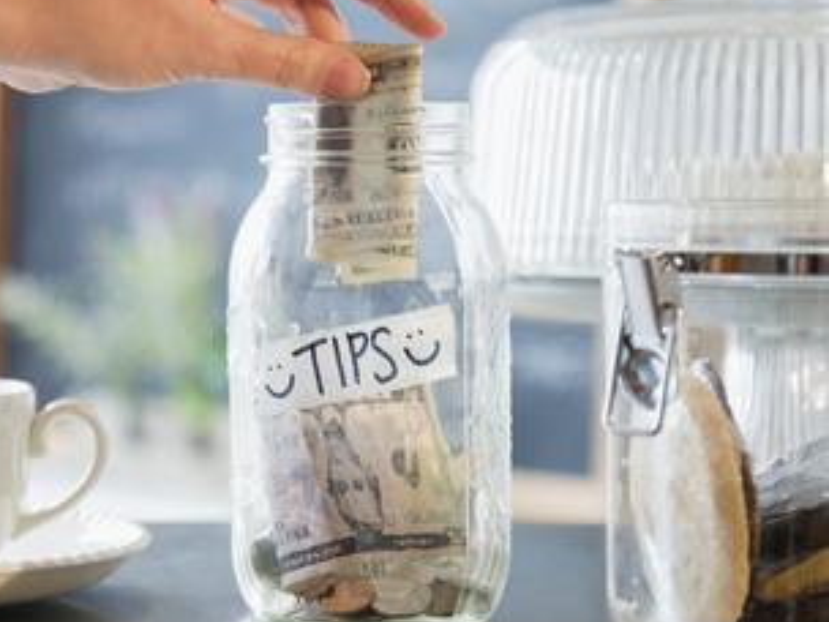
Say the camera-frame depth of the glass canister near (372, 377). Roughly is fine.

That's 101 cm.

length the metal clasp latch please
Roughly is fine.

Roughly 5 cm.

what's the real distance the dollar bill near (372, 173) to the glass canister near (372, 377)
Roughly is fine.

6 cm or so.

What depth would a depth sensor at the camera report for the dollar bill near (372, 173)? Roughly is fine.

Maybe 103 cm.

